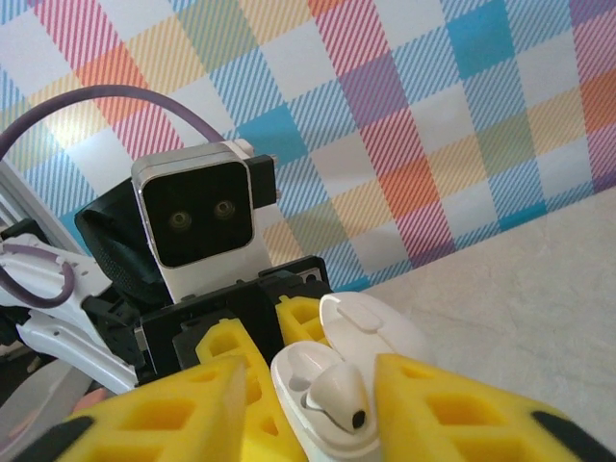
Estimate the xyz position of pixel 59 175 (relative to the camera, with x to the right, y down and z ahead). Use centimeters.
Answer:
(-39.8, -9.2, 61.1)

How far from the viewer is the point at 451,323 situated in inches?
20.28

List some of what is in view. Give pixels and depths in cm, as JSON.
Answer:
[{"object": "case", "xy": [298, 380], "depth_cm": 10.9}, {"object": "earbud", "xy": [339, 394], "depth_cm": 9.4}]

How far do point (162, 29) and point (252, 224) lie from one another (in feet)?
1.646

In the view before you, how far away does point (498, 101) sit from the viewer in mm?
601

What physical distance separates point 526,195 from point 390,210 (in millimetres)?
248

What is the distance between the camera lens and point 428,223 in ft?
2.245

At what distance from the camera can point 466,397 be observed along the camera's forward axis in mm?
70

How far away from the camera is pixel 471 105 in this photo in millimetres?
601

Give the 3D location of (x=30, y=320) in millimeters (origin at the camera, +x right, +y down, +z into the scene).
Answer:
(-296, 96, 406)

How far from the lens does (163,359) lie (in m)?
0.155

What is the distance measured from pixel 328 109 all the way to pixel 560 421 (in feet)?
1.888

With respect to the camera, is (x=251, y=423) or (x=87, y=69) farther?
(x=87, y=69)

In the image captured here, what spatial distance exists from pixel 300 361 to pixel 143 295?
148 mm

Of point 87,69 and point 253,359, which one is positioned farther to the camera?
point 87,69

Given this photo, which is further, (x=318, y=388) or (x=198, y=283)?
(x=198, y=283)

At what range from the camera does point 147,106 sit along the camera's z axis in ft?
1.886

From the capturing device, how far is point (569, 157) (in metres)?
0.649
